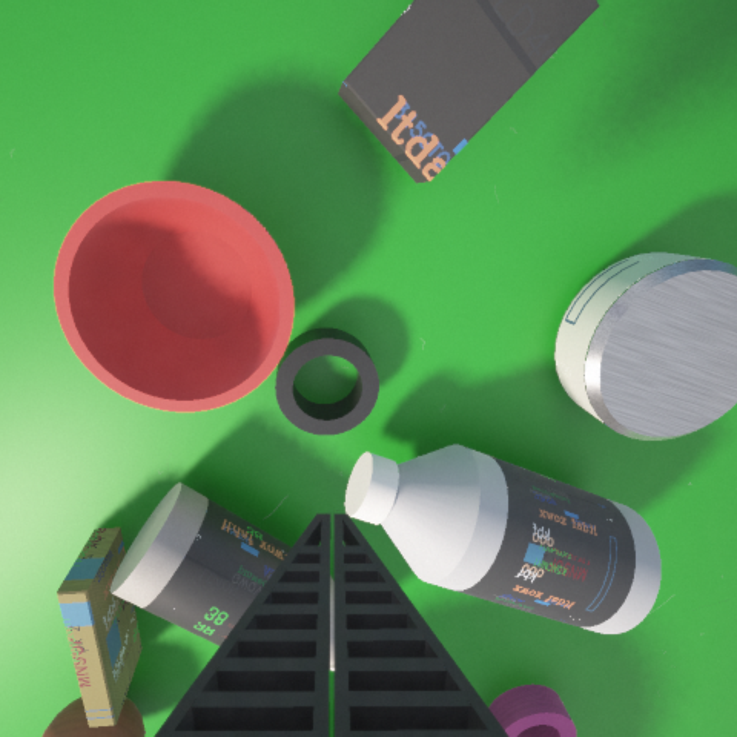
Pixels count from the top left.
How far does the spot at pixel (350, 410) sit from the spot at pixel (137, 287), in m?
0.109 m

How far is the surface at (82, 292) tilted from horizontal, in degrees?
83°

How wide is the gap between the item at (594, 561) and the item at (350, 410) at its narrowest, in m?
0.013 m

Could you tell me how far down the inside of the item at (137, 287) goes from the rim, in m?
0.039 m

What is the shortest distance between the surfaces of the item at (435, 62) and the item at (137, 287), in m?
0.058 m

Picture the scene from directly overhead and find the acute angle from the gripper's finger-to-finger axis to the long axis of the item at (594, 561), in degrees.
23°

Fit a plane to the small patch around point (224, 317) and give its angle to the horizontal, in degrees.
0°

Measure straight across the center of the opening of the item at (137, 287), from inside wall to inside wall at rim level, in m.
0.075 m

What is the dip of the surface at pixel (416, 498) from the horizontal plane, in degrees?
48°

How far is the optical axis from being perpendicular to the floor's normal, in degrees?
69°

